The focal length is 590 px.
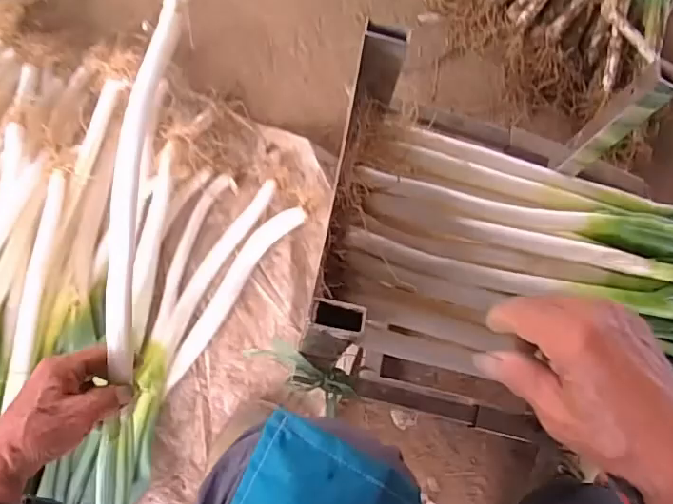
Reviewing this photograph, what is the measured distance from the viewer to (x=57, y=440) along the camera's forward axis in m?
0.367

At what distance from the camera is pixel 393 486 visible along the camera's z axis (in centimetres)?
31.2

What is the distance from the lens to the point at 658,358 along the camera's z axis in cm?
27.1

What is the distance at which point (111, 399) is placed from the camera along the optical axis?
41.5 cm

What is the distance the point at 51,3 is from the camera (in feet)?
3.005

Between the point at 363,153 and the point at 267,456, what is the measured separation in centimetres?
33.2

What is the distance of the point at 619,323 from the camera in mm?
275

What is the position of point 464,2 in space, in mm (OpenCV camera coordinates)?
(239, -441, 948)

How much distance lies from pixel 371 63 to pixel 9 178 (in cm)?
46.8

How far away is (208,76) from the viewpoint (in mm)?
863

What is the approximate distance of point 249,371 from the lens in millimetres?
754

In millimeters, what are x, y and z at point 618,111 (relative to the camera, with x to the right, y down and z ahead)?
(287, -150, 532)

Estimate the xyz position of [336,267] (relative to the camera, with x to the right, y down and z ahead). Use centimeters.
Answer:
(0.0, 1.5, 55.9)

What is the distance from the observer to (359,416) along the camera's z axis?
761 millimetres
